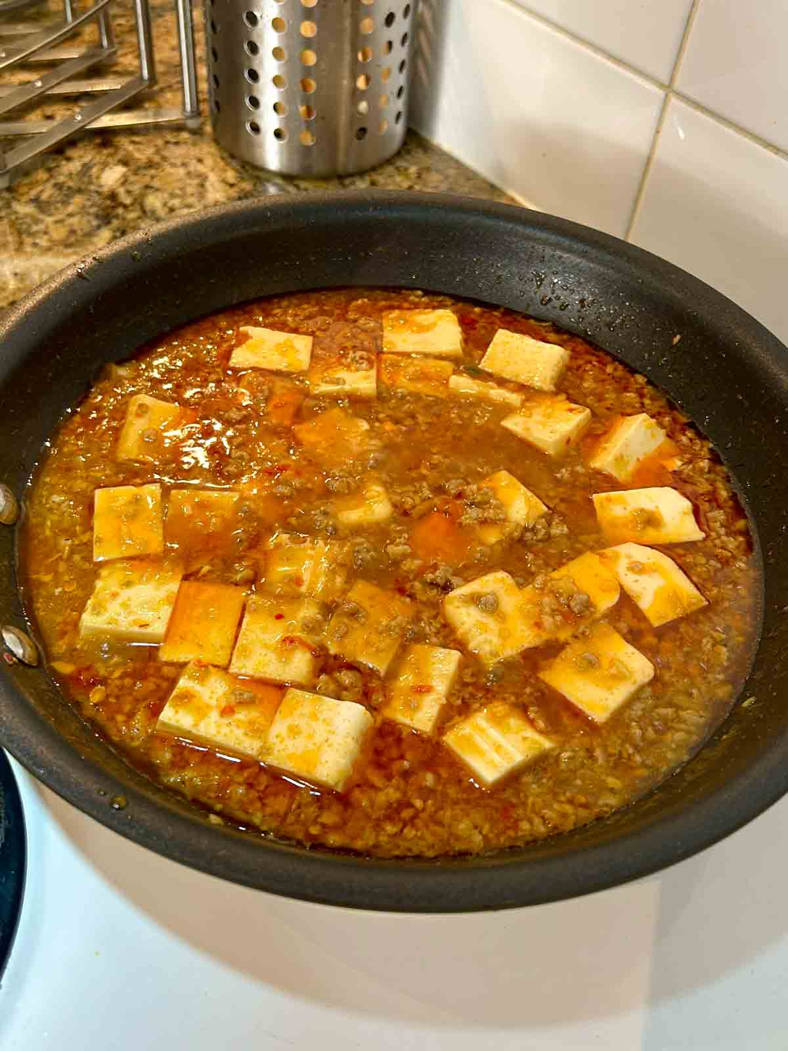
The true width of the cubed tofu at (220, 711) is three centimetres.
